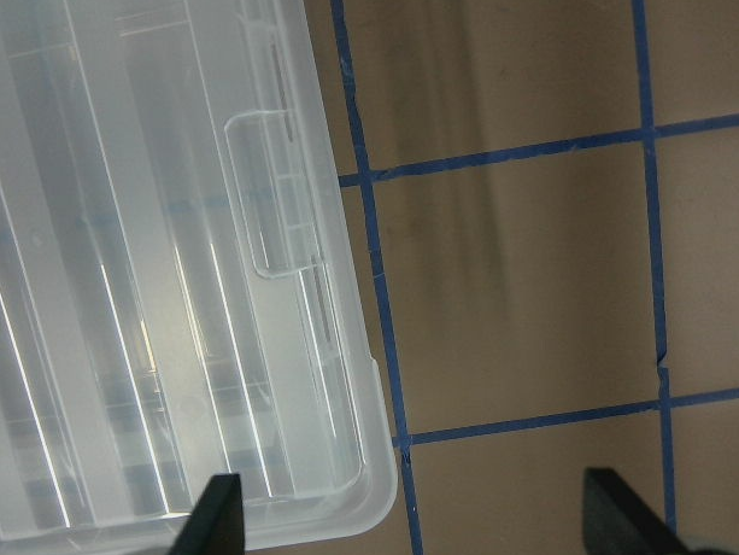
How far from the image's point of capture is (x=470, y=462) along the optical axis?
1.694 feet

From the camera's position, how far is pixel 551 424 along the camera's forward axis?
0.510 meters

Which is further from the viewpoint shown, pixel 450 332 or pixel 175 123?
pixel 450 332

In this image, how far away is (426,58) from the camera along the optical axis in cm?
45.6

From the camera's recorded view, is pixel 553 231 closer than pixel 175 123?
No

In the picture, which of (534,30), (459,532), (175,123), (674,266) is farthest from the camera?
(459,532)

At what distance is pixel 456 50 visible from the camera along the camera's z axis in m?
0.455

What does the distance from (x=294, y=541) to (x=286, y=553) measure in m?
0.237

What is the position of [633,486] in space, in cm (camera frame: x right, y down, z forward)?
(24.6, 19.5, 52.0)

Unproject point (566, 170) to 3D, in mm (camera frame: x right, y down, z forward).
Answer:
(164, -89, 471)

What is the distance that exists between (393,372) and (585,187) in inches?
8.99

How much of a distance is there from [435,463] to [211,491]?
0.413m

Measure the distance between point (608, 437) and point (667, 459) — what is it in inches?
2.38

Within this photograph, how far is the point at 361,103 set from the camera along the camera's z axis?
46.2 cm

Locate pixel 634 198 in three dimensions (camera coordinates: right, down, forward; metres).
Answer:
(0.224, -0.067, 0.474)

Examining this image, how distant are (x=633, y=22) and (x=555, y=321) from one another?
0.252m

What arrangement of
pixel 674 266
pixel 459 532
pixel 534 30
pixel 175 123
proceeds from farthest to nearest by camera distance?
pixel 459 532
pixel 674 266
pixel 534 30
pixel 175 123

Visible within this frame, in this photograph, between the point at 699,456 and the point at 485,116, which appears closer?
the point at 485,116

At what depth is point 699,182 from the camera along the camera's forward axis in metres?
0.472

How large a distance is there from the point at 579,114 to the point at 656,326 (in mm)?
197

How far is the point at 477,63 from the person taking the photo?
456 millimetres

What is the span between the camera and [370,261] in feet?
1.588

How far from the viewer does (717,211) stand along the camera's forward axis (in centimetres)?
47.6
